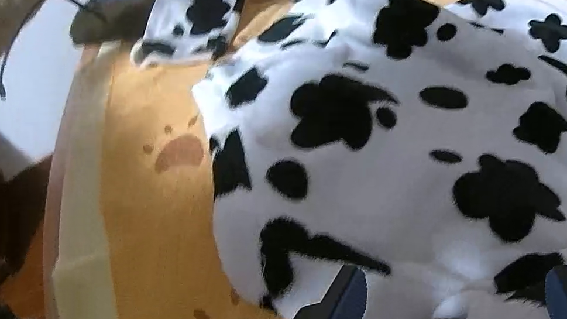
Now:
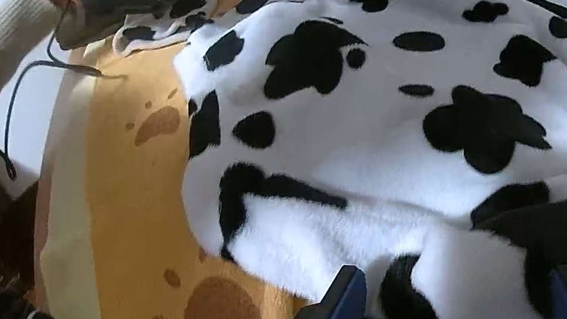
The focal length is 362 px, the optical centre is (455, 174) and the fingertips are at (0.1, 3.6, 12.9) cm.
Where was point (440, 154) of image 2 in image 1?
[468, 221]
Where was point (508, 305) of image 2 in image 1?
out of view
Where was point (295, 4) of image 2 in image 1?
[319, 47]
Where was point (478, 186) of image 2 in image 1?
[501, 254]
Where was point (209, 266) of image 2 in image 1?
[243, 310]
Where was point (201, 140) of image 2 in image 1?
[229, 180]
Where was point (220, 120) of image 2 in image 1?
[248, 162]
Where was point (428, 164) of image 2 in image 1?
[457, 230]
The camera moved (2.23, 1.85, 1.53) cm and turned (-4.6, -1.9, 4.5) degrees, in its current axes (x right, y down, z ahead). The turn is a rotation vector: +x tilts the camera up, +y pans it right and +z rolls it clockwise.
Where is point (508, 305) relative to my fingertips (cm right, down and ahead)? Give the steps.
In image 1: out of view, so can't triangulate
Estimated depth ~ 11.6 cm
Right of the camera ~ 1.8 cm
Down from the camera ~ 4.4 cm
From the fingertips = (right, down, depth) - fingertips = (1.8, 4.4, 11.6) - (0.1, 3.6, 12.9) = (1.7, 0.8, -1.3) cm
Between the fingers? yes
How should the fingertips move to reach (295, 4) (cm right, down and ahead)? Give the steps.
In image 1: (319, 47)
Lens distortion: too large to triangulate
Estimated depth ~ 22.6 cm
Right of the camera ~ -11.8 cm
Down from the camera ~ -12.6 cm
From the fingertips = (right, down, depth) - fingertips = (-11.8, -12.6, 22.6) - (0.1, 3.6, 12.9) = (-11.9, -16.2, 9.7) cm
Between the fingers? no
